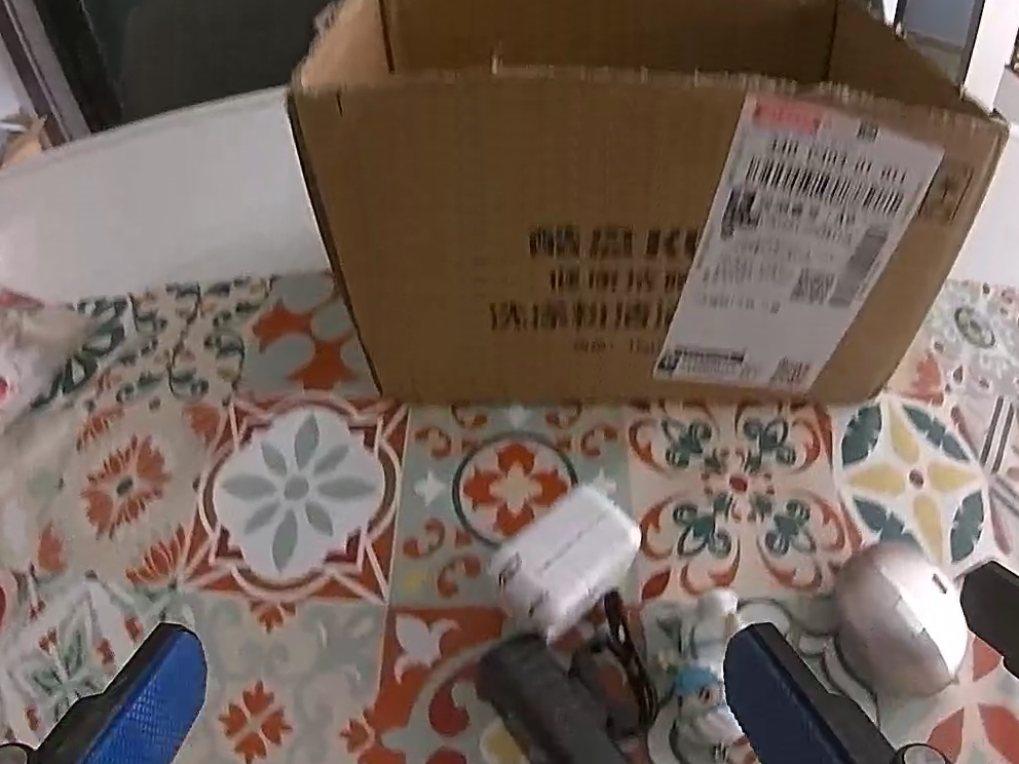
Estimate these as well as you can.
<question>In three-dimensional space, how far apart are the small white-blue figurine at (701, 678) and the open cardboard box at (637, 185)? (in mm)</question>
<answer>152 mm</answer>
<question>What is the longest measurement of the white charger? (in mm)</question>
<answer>47 mm</answer>
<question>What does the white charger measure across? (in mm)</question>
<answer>33 mm</answer>
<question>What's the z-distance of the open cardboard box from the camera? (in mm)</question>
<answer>172 mm</answer>
